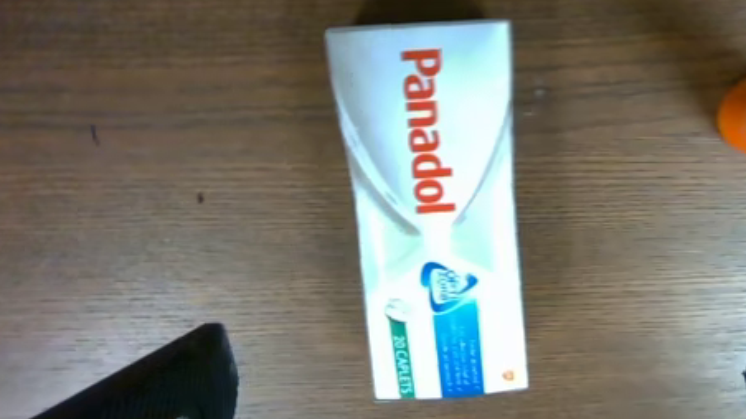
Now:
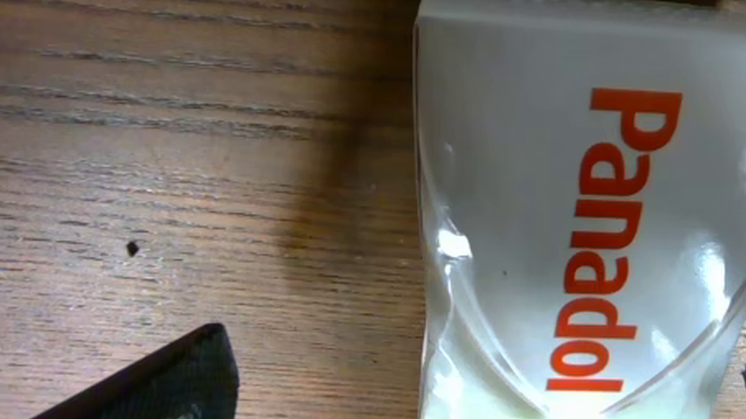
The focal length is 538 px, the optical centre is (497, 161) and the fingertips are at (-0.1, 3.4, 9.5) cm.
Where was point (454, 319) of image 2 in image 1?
[362, 174]
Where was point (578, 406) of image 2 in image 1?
[436, 223]
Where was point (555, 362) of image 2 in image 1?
[417, 194]
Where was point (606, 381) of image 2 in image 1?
[446, 204]
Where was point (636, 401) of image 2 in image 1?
[466, 216]
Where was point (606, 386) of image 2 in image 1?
[447, 208]
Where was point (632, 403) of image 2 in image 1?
[465, 217]
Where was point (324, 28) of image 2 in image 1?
[283, 61]
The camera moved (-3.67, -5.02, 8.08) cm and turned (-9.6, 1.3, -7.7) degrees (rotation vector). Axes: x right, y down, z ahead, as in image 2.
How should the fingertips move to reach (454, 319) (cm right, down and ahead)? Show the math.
Match in image 1: (362, 174)
Lens distortion: small
With the camera's turn undone = (362, 174) rotated by (9.6, -1.3, 7.7) degrees = (353, 64)
Parallax in y = 64 - 319 = -255 px
Pixels from centre = 64 - 161 = -97 px
Depth = (focal length * move down - pixels from centre * move ahead) / parallax = (538 * (-5.02) - (-97) * 8.08) / (-255) = (-2700.76 - (-783.76)) / (-255) = -1917 / (-255) = 7.5 cm
Right of the camera = (x - centre x) * depth / focal length = (454 - 497) * 7.5 / 538 = -0.6 cm
Down from the camera = (y - centre y) * depth / focal length = (319 - 161) * 7.5 / 538 = 2.2 cm
Offset = (right, down, depth) - fingertips = (-0.6, 2.2, 7.5) - (-0.1, 3.4, 9.5) = (-0.5, -1.2, -2.0) cm
Would closing now pinch that exact spot? no
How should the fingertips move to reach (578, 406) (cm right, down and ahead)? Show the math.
Match in image 1: (436, 223)
Lens distortion: small
With the camera's turn undone = (436, 223) rotated by (9.6, -1.3, 7.7) degrees = (422, 123)
Parallax in y = 123 - 406 = -283 px
Pixels from centre = 123 - 161 = -38 px
Depth = (focal length * move down - pixels from centre * move ahead) / parallax = (538 * (-5.02) - (-38) * 8.08) / (-283) = (-2700.76 - (-307.04)) / (-283) = -2393.72 / (-283) = 8.5 cm
Right of the camera = (x - centre x) * depth / focal length = (578 - 497) * 8.5 / 538 = 1.3 cm
Down from the camera = (y - centre y) * depth / focal length = (406 - 161) * 8.5 / 538 = 3.9 cm
Offset = (right, down, depth) - fingertips = (1.3, 3.9, 8.5) - (-0.1, 3.4, 9.5) = (1.4, 0.5, -1.0) cm
Would closing now pinch that exact spot? yes
